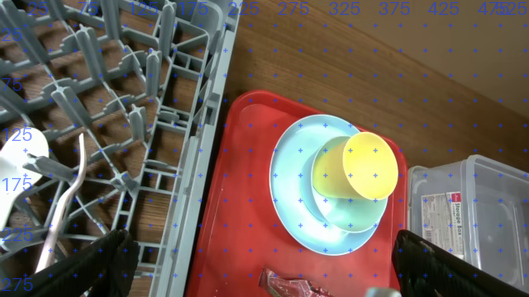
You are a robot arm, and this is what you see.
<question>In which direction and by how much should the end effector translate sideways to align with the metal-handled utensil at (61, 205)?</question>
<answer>left 169 mm</answer>
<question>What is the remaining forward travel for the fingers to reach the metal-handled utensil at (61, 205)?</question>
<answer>106 mm</answer>
